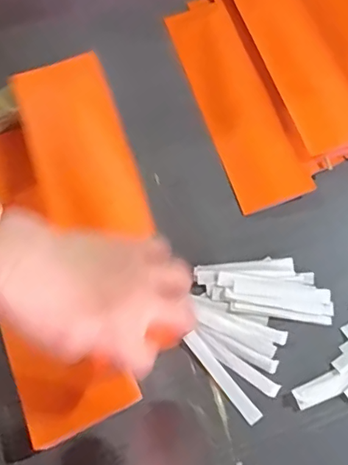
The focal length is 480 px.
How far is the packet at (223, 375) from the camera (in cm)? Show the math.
Opposite edges: (187, 334), (257, 421)
Real size ≈ 9.7 cm
Apparent size = sqrt((257 - 187)^2 + (421 - 334)^2) = 112 px
Depth = focal length * real size / apparent size = 480 * 9.7 / 112 = 41.6 cm
